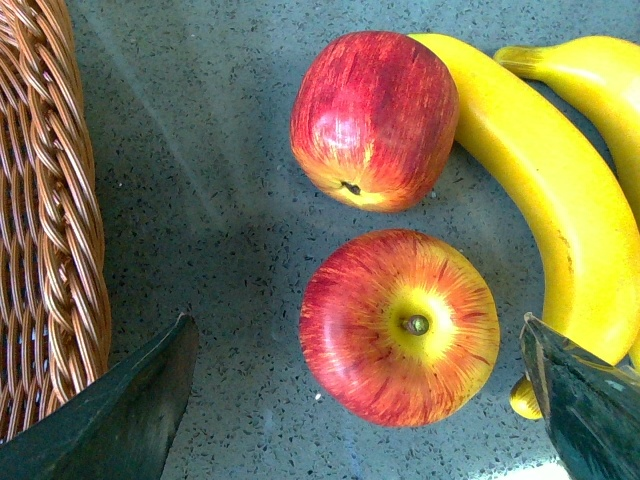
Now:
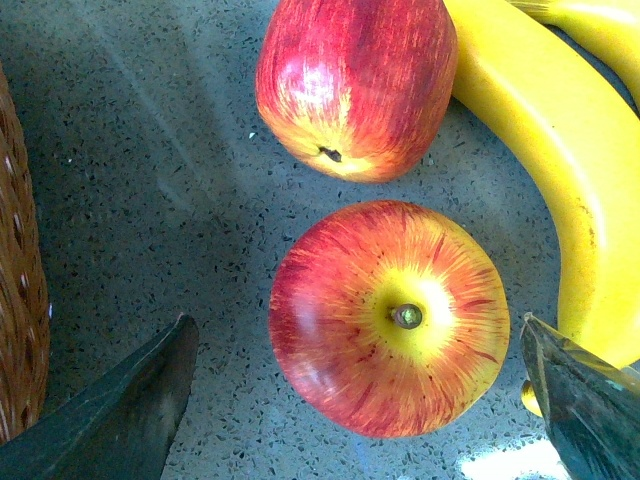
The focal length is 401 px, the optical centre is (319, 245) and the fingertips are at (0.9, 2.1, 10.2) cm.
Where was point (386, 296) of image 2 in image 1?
[400, 308]
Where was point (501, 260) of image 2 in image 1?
[493, 281]
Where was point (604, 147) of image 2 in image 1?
[579, 188]
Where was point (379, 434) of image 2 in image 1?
[392, 422]
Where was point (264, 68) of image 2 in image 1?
[300, 117]
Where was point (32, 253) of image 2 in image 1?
[99, 265]
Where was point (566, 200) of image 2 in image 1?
[549, 231]
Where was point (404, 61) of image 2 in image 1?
[417, 118]
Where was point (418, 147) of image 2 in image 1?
[426, 185]
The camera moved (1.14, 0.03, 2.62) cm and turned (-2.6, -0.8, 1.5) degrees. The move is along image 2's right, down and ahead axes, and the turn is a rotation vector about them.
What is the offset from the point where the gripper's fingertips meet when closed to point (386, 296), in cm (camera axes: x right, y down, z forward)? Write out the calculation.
Match in image 1: (400, 308)
Lens distortion: small
Without the rotation = (400, 308) rotated by (2.6, 0.8, -1.5) degrees = (407, 287)
Parallax in x = 407 - 386 = 21 px
Pixels from centre = 407 - 319 = 88 px
Depth = (focal length · move right - pixels from centre · move ahead) / parallax = (401 · 1.14 - 88 · 2.62) / 21 = (457.14 - 230.56) / 21 = 226.58 / 21 = 10.8 cm
Right of the camera = (x - centre x) · depth / focal length = (386 - 319) · 10.8 / 401 = 1.8 cm
Down from the camera = (y - centre y) · depth / focal length = (296 - 245) · 10.8 / 401 = 1.4 cm
Offset = (right, down, depth) - fingertips = (1.8, 1.4, 10.8) - (0.9, 2.1, 10.2) = (0.9, -0.7, 0.6) cm
Would the fingertips close on that exact spot? maybe
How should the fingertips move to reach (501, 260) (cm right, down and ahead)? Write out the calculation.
Match in image 1: (493, 281)
Lens distortion: small
Without the rotation = (493, 281) rotated by (2.6, 0.8, -1.5) degrees = (500, 258)
Parallax in y = 258 - 260 = -2 px, too small to triangulate
Depth by eye ≈ 18.2 cm
Right of the camera = (x - centre x) · depth / focal length = (501 - 319) · 18.2 / 401 = 8.3 cm
Down from the camera = (y - centre y) · depth / focal length = (260 - 245) · 18.2 / 401 = 0.7 cm
Offset = (right, down, depth) - fingertips = (8.3, 0.7, 18.2) - (0.9, 2.1, 10.2) = (7.4, -1.4, 8.0) cm
Would the fingertips close on that exact spot? no
